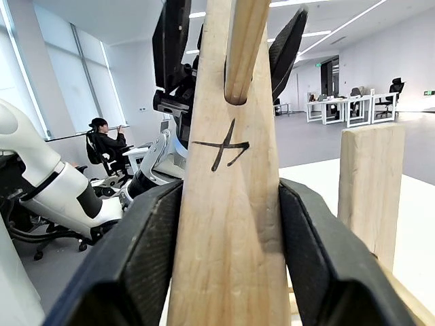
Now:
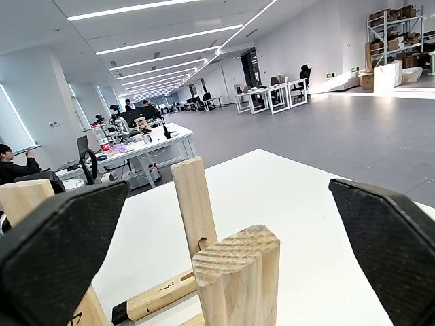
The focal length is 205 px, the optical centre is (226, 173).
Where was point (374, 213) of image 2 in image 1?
on the gripper
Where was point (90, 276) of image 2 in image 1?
on the gripper
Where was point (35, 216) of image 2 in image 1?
on the gripper
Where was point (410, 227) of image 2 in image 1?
on the gripper
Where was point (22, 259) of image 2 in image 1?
on the gripper
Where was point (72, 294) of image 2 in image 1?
on the gripper
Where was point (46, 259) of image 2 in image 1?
on the gripper
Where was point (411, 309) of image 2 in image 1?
on the gripper
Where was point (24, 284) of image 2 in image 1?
on the gripper
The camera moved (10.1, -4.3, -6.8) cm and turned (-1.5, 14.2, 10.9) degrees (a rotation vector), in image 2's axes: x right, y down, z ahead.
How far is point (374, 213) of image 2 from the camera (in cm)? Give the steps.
Match in image 1: it moves with the camera, so can't triangulate
Depth ≈ 7.2 cm
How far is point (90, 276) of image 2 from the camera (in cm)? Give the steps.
Match in image 1: it moves with the camera, so can't triangulate
Depth ≈ 7.0 cm
